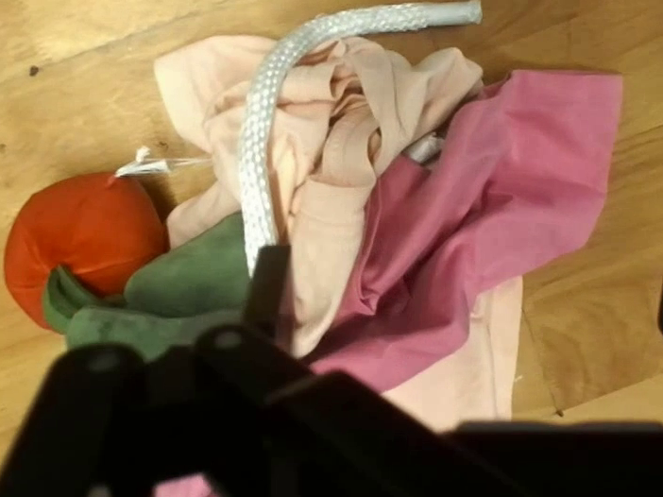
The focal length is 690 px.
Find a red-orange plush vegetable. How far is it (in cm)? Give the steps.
Position in the image: (88, 225)
Endpoints: (5, 277), (153, 207)
Span in the image = sqrt((153 - 5)**2 + (277 - 207)**2) = 164 px
Actual span ~ 7.8 cm
Depth = focal length * actual span / span in the image = 690 * 7.8 / 164 = 32.8 cm
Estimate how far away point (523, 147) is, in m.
0.398
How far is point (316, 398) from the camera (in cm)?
9.2
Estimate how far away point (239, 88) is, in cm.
34.3
